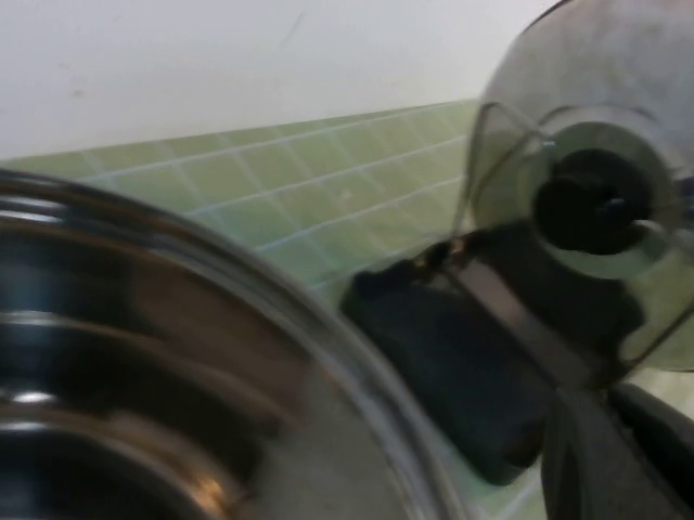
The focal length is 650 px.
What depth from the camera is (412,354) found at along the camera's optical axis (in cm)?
39.9

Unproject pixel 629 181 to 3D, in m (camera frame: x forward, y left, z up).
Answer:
(0.332, -0.144, 0.044)

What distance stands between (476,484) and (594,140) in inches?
7.72

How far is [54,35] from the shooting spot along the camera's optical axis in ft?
1.17

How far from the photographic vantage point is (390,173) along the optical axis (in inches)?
23.15

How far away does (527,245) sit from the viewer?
0.41 metres

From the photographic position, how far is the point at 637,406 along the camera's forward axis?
0.10m

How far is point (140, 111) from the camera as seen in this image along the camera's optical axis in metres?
0.44

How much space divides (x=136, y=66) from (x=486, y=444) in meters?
0.31

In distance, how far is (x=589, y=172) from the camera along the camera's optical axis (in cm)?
34.3

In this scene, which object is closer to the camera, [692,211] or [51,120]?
[692,211]

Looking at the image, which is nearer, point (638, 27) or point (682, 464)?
point (682, 464)

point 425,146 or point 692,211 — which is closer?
point 692,211

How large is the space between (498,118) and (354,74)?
8.63 inches

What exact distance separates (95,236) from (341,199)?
0.31 m

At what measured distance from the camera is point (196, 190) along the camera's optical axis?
0.47 meters

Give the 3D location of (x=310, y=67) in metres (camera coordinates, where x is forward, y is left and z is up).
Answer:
(0.521, 0.026, 0.160)

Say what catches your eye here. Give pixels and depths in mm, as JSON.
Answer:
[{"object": "rack", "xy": [455, 367], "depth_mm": 403}, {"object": "lid", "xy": [618, 64], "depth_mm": 329}]
